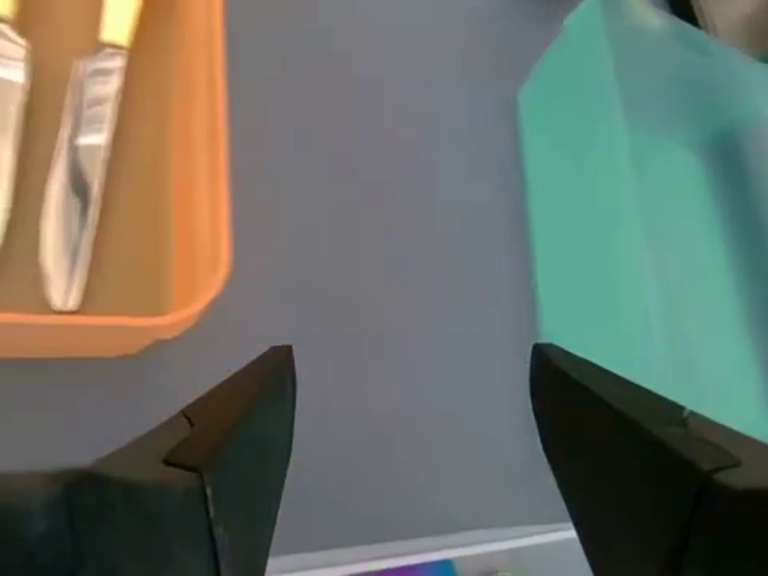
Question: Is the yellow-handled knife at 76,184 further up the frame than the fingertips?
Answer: yes

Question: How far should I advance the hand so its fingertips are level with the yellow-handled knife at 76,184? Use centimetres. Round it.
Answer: 8 cm

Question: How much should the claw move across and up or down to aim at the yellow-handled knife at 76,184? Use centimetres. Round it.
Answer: left 11 cm / up 3 cm

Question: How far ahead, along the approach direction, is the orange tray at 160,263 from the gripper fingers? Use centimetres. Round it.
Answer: 8 cm

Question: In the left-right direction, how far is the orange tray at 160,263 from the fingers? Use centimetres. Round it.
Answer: left 8 cm

